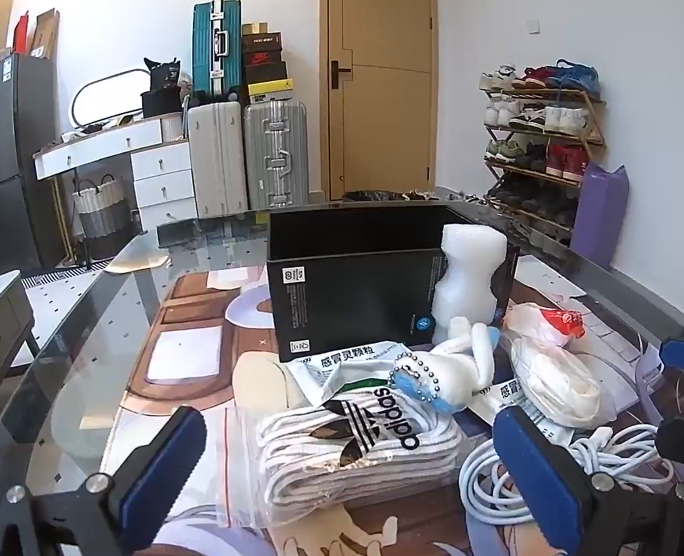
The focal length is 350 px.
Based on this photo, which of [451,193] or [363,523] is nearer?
[363,523]

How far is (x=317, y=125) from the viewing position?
2236mm

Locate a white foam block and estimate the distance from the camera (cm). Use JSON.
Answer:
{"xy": [466, 277], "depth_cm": 19.8}

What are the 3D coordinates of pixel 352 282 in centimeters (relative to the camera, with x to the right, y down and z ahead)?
(0.6, 0.3, 21.1)

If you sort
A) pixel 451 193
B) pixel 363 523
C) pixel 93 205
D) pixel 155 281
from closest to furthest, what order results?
pixel 363 523
pixel 155 281
pixel 93 205
pixel 451 193

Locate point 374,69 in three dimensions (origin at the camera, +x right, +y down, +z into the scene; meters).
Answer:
(0.226, -1.524, 2.160)

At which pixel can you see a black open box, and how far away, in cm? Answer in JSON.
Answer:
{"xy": [352, 294], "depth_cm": 21.4}

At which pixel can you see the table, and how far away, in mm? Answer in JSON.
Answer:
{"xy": [89, 362], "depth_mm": 220}

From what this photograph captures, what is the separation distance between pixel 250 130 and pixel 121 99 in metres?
0.976

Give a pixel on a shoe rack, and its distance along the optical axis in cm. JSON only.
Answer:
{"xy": [542, 144], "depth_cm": 145.4}

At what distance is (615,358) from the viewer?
8.38 inches

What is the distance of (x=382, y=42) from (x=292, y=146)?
1.193m

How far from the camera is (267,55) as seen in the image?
1665 mm

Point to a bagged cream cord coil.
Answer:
[557, 378]

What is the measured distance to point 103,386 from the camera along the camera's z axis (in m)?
0.194

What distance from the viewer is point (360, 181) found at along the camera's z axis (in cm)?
251.6

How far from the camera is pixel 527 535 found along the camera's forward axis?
4.12 inches

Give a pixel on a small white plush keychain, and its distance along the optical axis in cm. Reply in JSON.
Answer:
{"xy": [441, 378], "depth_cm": 13.7}

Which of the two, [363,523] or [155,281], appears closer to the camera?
[363,523]

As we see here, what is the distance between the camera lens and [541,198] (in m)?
1.507

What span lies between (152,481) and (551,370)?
7.14 inches

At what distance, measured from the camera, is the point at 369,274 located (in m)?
0.211

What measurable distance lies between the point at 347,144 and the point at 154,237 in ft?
6.835
